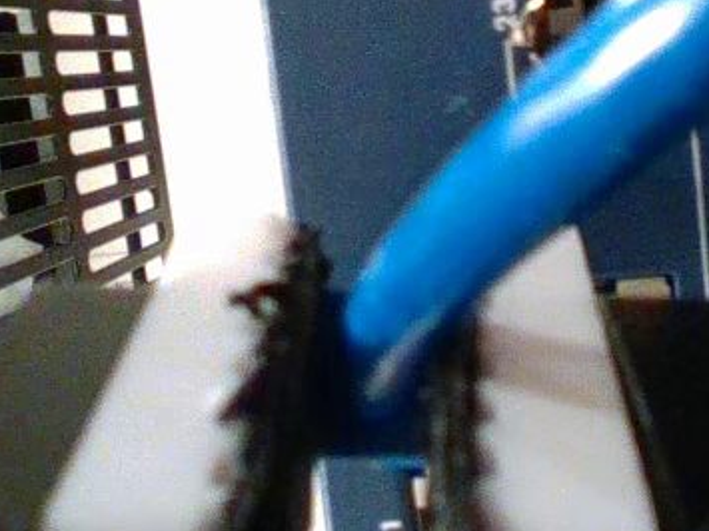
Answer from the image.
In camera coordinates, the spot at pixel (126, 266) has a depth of 19.8 in.
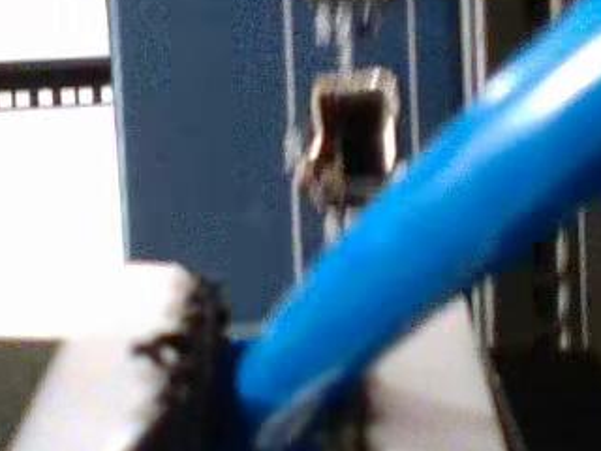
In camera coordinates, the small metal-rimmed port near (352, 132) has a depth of 6.1 in.
